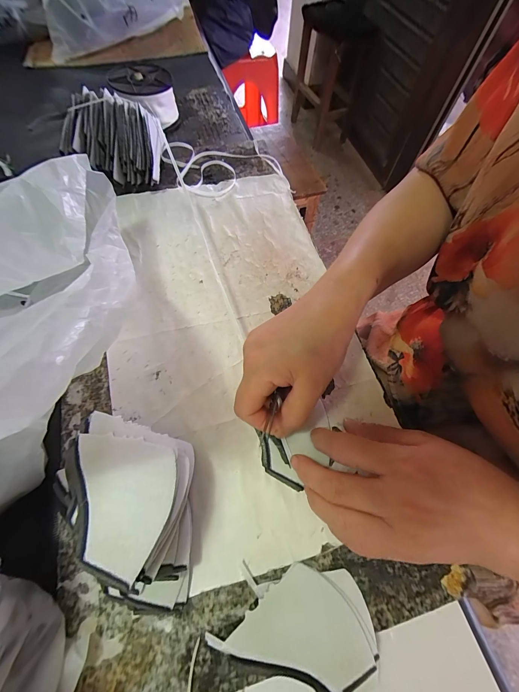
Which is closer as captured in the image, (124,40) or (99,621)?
(99,621)

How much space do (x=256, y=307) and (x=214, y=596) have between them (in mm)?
251

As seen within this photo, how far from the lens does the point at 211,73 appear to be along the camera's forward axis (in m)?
0.594

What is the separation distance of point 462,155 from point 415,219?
6.0 centimetres

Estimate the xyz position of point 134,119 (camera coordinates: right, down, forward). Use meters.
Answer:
(-0.152, -0.275, 0.350)

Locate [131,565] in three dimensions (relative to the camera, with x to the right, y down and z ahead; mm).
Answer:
(-70, 120, 157)

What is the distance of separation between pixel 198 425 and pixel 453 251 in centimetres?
29.0

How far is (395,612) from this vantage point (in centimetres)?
20.8

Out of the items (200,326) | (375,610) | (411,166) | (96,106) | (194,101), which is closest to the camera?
(375,610)

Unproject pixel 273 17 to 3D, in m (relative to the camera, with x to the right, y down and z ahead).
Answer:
(0.057, -1.299, 1.144)

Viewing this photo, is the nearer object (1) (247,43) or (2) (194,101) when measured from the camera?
(2) (194,101)

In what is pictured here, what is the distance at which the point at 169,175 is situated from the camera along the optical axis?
0.412 meters

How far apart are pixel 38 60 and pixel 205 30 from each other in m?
0.729

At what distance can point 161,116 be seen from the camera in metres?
0.454

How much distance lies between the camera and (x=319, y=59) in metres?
1.595

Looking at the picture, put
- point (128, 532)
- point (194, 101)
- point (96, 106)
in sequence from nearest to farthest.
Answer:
point (128, 532) → point (96, 106) → point (194, 101)

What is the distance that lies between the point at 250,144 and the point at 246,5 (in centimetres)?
104.2

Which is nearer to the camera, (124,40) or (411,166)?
(124,40)

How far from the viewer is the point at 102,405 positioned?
0.870ft

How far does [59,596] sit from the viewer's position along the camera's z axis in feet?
0.670

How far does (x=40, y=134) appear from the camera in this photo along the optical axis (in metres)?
0.488

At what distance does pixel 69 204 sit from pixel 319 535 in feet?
1.054

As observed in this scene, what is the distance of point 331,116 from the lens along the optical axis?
5.226 ft
